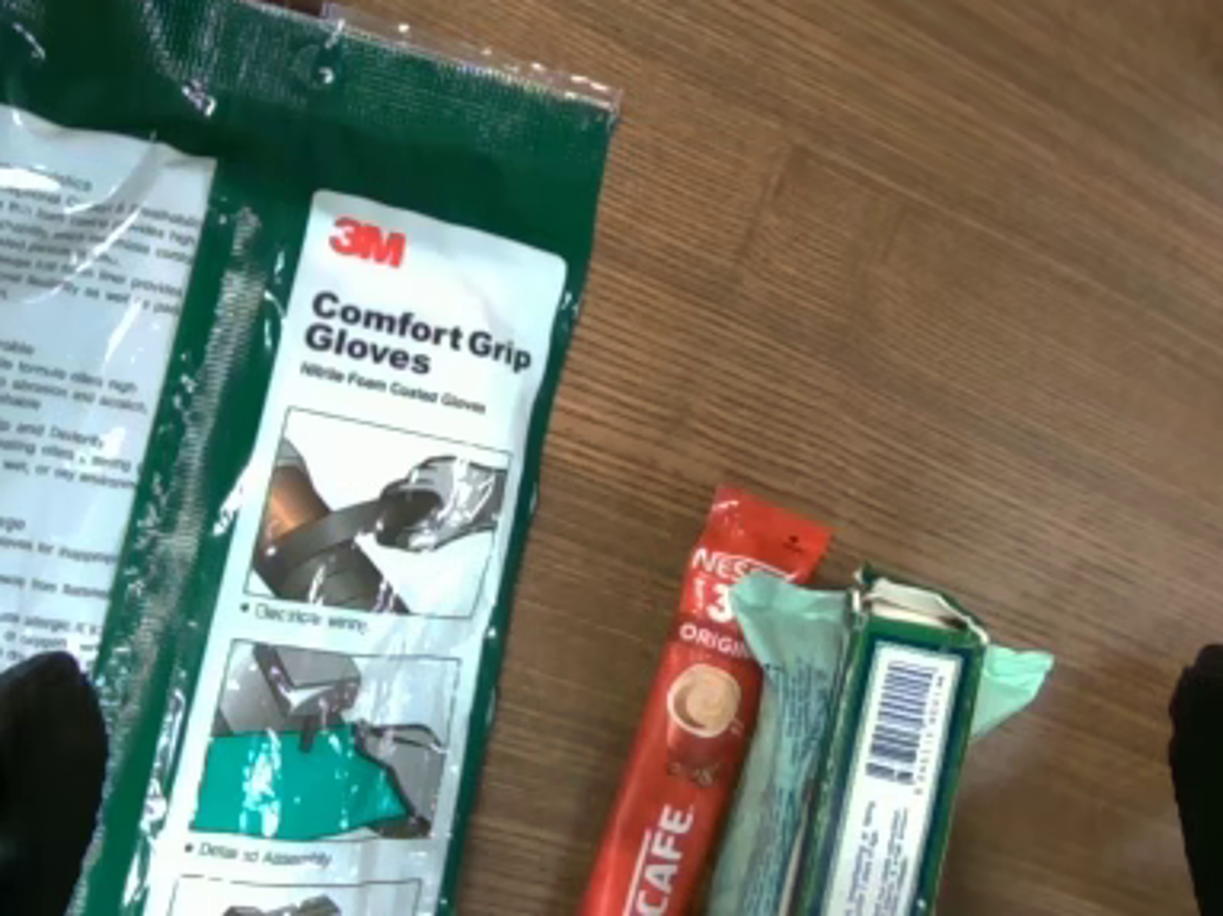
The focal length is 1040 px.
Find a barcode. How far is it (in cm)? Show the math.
Position in the image: (908, 678)
Edges: (889, 781), (912, 665)
Size in the image = sqrt((912 - 889)**2 + (781 - 665)**2) = 118 px
Real size ~ 2.3 cm
Depth = focal length * real size / size in the image = 1040 * 2.3 / 118 = 20.3 cm
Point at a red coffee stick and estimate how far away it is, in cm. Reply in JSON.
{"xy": [758, 537], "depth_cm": 25.5}
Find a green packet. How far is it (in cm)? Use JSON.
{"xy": [234, 282], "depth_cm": 21.2}
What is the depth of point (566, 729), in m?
0.247
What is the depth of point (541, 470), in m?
0.247
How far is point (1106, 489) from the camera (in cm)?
30.4
